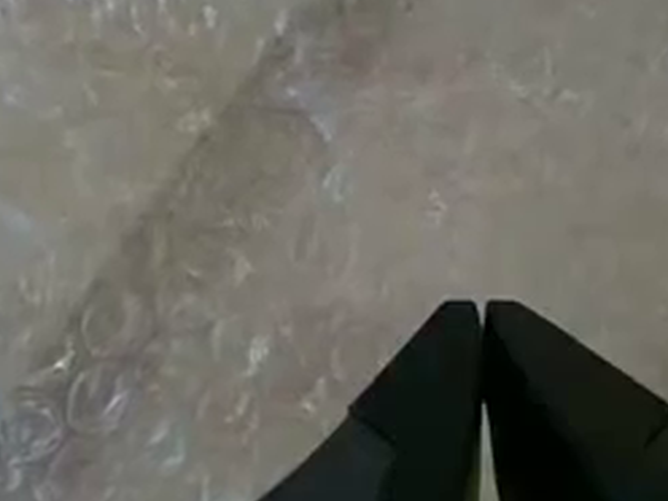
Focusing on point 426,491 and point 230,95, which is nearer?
point 426,491

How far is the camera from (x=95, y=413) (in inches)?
5.75

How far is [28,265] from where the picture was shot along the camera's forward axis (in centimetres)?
14.7

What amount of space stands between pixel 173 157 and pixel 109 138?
0.036 ft

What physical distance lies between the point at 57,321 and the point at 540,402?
93 millimetres

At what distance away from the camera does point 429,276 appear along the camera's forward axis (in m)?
0.151

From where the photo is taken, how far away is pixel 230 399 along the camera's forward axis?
0.148 metres

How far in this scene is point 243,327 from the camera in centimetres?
14.9

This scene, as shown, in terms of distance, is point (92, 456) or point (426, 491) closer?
point (426, 491)

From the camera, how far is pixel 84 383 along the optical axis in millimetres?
146

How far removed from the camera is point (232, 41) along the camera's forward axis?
0.152 m

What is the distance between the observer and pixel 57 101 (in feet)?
0.489

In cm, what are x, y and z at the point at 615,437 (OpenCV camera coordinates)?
(2.3, 1.5, 6.9)

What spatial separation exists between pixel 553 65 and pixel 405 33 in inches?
1.10

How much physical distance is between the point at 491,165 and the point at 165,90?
0.058 metres

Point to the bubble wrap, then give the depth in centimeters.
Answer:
[211,98], 15.1 centimeters

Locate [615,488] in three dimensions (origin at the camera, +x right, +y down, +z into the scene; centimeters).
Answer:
(2.0, 1.7, 6.2)

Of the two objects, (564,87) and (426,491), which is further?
(564,87)
